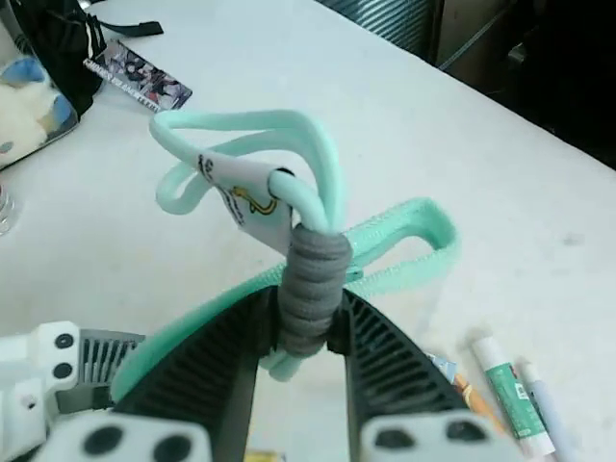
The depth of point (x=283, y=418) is thirty-one centimetres.
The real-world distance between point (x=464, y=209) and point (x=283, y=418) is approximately twenty-five centimetres.
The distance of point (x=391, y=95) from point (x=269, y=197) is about forty centimetres.
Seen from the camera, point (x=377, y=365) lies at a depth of ten centimetres.
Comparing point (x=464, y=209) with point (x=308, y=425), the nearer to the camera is point (x=308, y=425).
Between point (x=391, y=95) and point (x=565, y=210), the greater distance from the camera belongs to point (x=391, y=95).
